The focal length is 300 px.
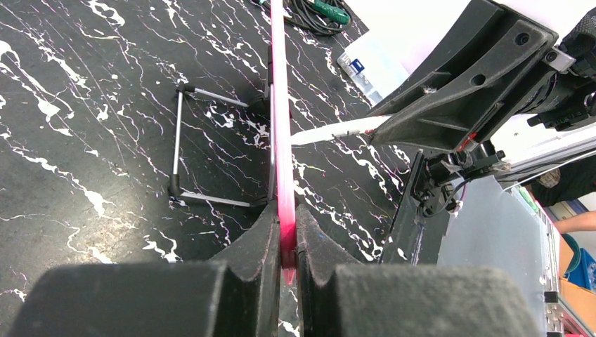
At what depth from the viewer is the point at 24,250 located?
25.9 centimetres

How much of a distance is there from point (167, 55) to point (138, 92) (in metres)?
0.076

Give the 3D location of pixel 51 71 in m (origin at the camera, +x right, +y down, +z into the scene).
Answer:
(-0.260, -0.109, 0.324)

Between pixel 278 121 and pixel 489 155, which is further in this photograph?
pixel 489 155

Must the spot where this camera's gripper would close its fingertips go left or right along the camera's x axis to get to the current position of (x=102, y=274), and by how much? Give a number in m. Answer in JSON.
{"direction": "left", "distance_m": 0.018}

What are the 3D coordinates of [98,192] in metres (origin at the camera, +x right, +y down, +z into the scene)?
(-0.197, 0.021, 0.305)

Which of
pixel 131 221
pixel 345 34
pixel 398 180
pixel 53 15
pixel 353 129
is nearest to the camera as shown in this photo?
pixel 353 129

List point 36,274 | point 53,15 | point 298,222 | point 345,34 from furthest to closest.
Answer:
point 345,34 → point 53,15 → point 36,274 → point 298,222

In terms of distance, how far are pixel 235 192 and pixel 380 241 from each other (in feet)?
0.861

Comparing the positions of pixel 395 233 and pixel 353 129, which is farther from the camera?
pixel 395 233

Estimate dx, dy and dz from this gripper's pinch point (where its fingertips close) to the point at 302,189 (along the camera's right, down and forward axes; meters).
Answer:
(0.017, 0.008, 0.303)

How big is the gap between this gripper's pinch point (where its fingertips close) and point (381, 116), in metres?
0.117

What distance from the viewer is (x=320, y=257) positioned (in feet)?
0.260

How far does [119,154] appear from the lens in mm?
330

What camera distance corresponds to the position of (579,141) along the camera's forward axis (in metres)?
0.707

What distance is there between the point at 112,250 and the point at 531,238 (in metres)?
1.022

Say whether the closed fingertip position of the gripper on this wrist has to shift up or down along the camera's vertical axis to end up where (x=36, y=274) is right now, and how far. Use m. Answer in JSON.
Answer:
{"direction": "down", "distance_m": 0.071}

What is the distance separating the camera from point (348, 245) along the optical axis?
46.1cm

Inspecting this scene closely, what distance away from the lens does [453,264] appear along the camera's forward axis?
591mm

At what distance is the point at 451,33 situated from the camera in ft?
0.725

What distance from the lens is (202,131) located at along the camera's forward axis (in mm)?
396

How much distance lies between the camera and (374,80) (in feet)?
2.000

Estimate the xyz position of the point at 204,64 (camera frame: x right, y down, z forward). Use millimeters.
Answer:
(-128, -155, 438)

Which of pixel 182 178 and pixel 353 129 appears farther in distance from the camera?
pixel 182 178

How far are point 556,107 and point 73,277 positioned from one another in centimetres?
38.5

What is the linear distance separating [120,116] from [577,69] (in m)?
0.437
